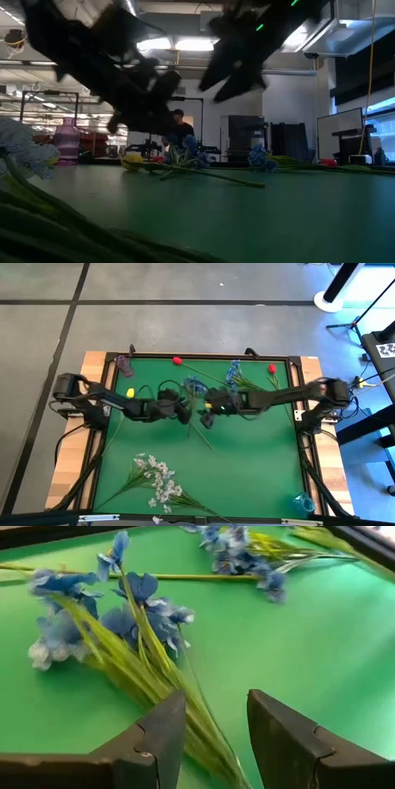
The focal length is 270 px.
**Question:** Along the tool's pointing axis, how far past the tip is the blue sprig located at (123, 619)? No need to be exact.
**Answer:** Counting only the direction the gripper points, the blue sprig located at (123, 619) is ahead of the jaw tips by 9 cm.

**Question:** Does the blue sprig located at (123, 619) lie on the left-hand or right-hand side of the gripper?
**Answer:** For alignment with the blue sprig located at (123, 619), the direction of travel is left.

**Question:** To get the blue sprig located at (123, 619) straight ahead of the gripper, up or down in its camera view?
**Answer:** In the camera picture, the vertical way to aim at the blue sprig located at (123, 619) is up.

